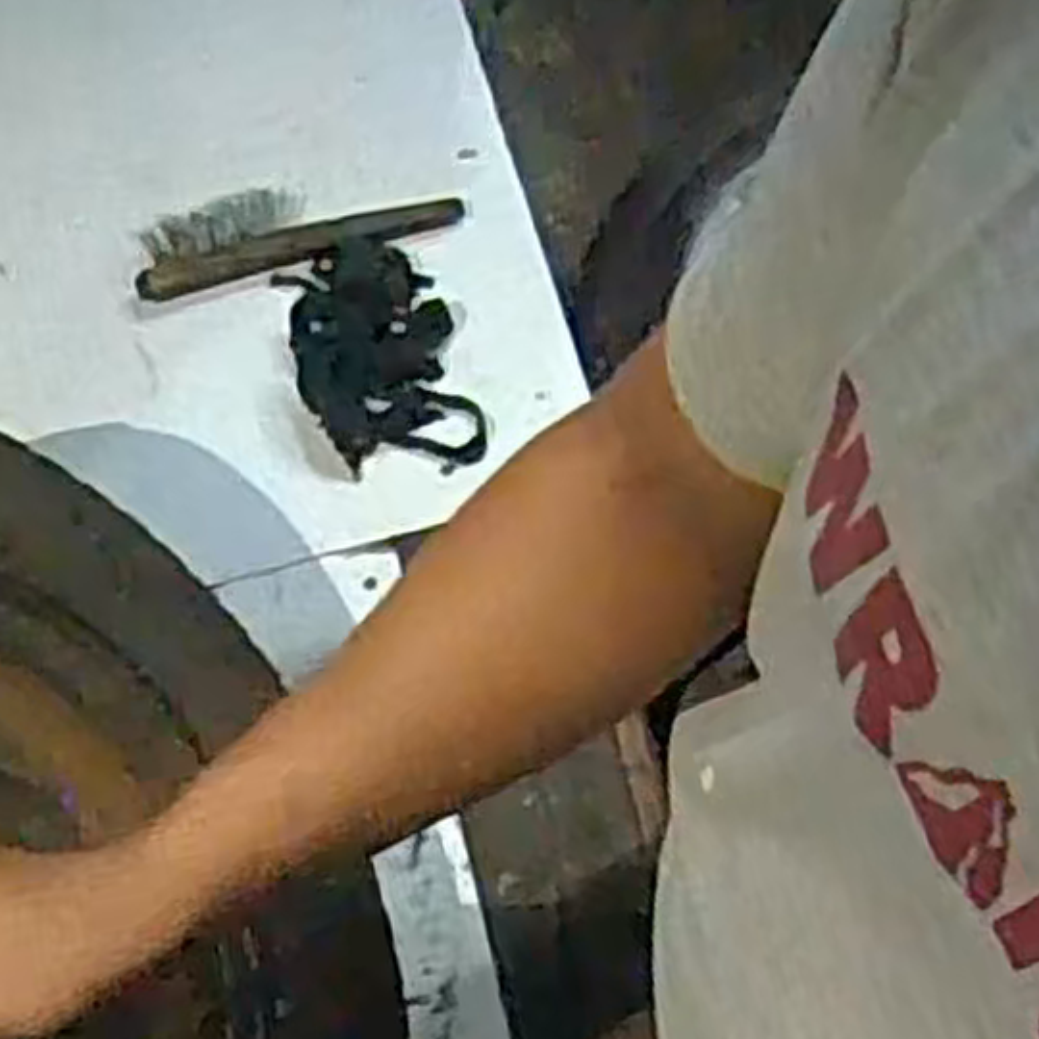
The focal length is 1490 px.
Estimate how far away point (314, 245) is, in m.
0.923
